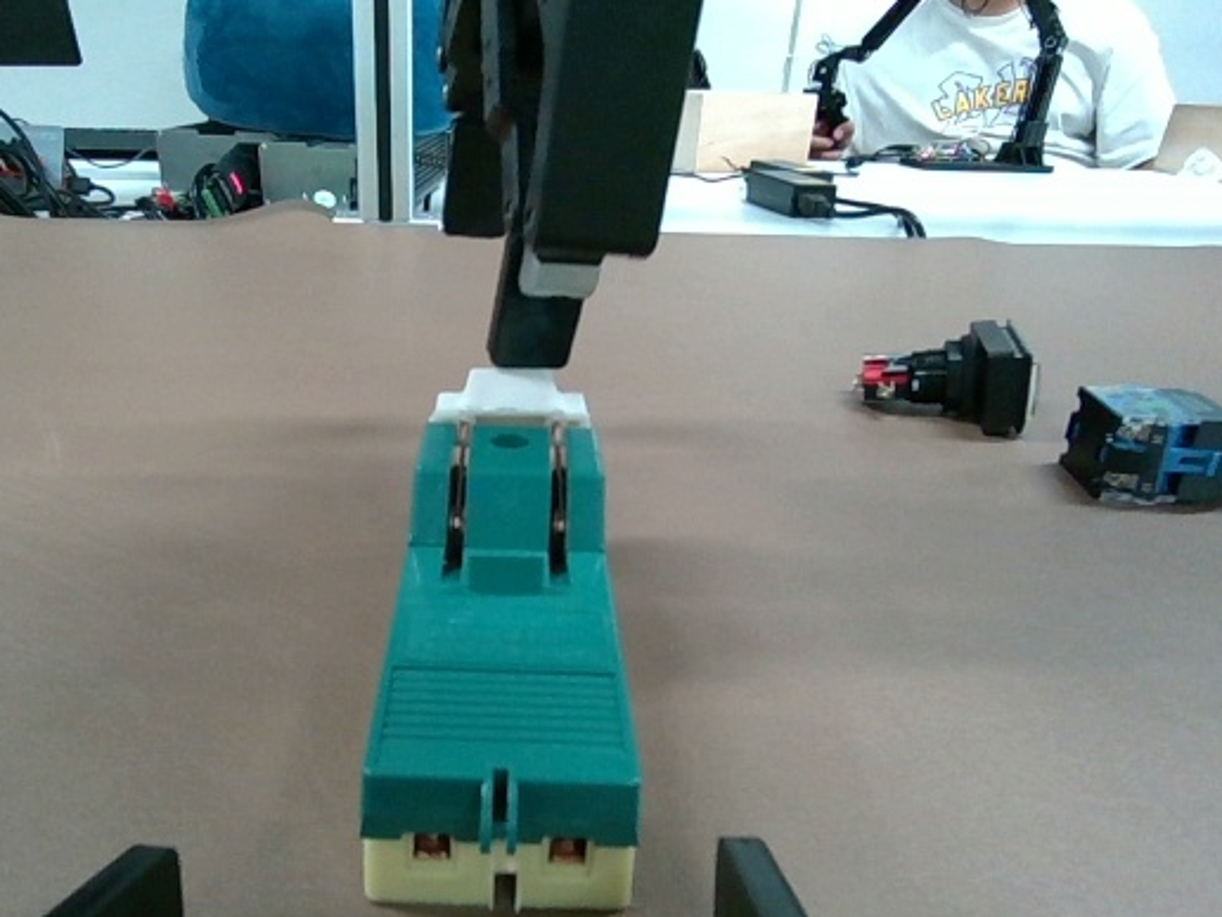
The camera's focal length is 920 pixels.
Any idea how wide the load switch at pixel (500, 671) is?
4.2cm, roughly.

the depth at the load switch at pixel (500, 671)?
Somewhere near 15.8cm.

